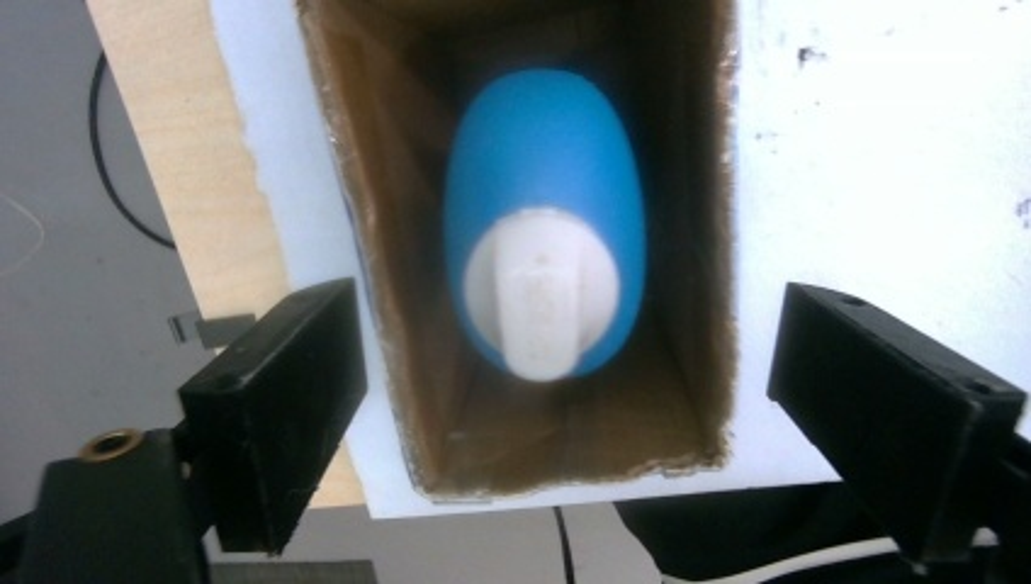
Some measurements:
For the box and the white cap, which is farther from the camera?
The box.

Give me the width of the white cap, please.
~1.3 inches.

